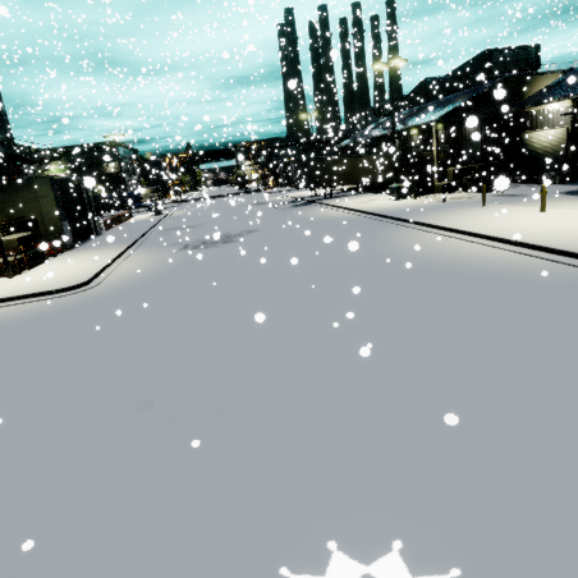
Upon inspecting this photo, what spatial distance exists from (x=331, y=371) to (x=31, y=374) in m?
6.63

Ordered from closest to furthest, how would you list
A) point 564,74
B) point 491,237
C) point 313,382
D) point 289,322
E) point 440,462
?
point 440,462 → point 313,382 → point 289,322 → point 491,237 → point 564,74

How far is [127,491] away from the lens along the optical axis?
5.10 metres

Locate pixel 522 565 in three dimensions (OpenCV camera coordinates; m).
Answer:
(2.02, 2.40, 3.68)

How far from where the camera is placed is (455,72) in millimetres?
37733

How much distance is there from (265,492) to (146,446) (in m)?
2.12

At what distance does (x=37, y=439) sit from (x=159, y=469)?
2488mm

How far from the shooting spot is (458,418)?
5.46 meters

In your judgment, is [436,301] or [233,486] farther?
[436,301]

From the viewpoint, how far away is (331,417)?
19.9 ft

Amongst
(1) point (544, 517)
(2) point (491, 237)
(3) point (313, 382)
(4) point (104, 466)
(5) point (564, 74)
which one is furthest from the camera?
(5) point (564, 74)

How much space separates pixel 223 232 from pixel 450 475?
2493 cm

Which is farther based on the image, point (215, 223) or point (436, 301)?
point (215, 223)

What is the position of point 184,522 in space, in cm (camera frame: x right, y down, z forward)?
(-115, 255, 453)

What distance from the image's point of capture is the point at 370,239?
1872cm

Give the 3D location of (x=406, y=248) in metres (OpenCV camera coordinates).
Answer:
(4.54, -1.59, 16.07)

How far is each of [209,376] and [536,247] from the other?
11154 millimetres

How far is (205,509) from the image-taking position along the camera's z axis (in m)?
4.67

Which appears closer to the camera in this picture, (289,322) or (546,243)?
(289,322)

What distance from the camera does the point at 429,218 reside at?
2087 cm

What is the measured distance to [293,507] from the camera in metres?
4.57

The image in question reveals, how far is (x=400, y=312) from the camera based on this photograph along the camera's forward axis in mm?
9710

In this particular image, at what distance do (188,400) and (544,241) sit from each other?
40.5ft
